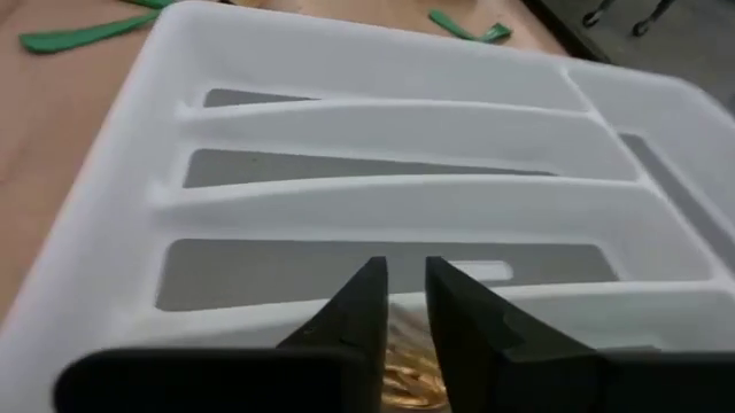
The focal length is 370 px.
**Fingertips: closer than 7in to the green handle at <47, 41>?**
no

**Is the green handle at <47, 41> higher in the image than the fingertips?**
yes

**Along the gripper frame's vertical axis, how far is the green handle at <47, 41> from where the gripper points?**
2.9in up

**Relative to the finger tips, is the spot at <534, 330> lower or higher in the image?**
lower

